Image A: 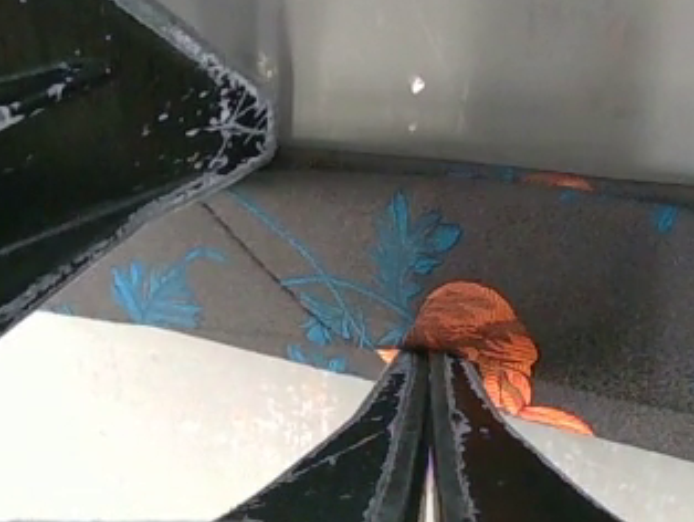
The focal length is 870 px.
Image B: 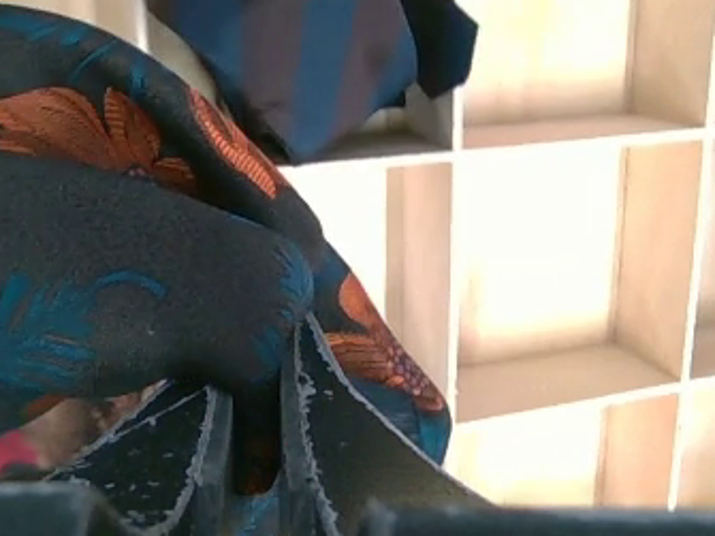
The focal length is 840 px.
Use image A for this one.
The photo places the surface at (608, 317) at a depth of 12.8 cm.
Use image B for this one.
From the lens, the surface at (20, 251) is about 11.7 cm away.
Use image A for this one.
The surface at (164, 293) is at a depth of 16.0 cm.
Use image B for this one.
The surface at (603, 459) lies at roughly 42.0 cm from the camera.
